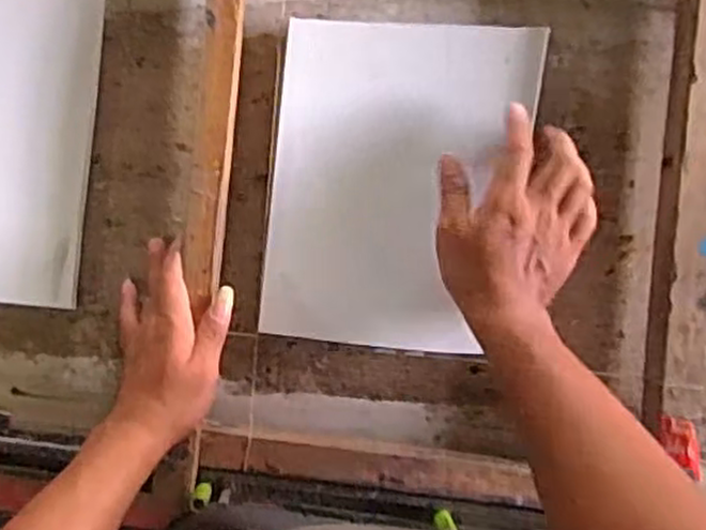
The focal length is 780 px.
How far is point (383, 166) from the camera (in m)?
0.64
